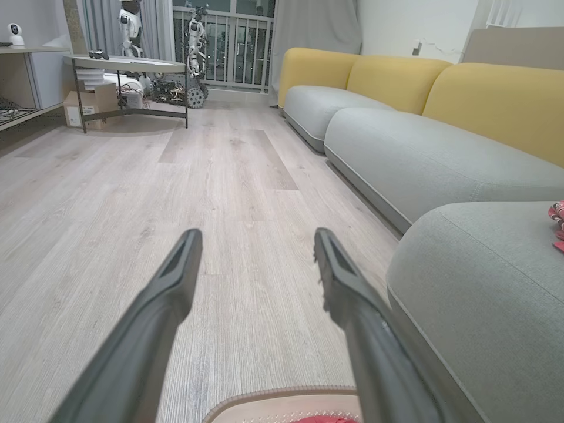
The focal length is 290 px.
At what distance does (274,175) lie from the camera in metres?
1.56

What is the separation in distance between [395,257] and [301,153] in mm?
1385

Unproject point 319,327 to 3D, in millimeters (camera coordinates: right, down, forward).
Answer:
(90, 285, 721)

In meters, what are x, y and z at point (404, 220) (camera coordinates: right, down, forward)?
(0.440, 0.032, 1.063)

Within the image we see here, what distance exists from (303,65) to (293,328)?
104.25 inches

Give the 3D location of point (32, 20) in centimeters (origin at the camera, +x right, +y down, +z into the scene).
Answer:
(-184.0, -141.1, 187.9)

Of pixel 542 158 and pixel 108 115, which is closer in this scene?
pixel 542 158

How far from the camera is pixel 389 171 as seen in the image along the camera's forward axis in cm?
117.4

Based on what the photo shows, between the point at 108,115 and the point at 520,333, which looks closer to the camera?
the point at 520,333

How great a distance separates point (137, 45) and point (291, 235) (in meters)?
2.98

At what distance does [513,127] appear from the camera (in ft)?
4.18

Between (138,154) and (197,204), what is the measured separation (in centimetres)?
71.1

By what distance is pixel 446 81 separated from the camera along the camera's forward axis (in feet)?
5.44

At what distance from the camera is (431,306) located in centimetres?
57.5

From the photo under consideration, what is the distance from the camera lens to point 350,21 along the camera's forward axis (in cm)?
322.1

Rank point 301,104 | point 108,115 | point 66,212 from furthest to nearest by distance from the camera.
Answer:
point 301,104, point 108,115, point 66,212

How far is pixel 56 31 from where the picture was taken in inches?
85.58

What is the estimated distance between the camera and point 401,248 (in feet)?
2.21

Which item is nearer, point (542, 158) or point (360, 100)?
point (542, 158)

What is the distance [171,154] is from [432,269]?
150.9 centimetres

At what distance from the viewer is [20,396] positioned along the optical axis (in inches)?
18.99

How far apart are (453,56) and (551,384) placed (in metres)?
2.22

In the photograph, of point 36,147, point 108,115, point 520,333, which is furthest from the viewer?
point 108,115
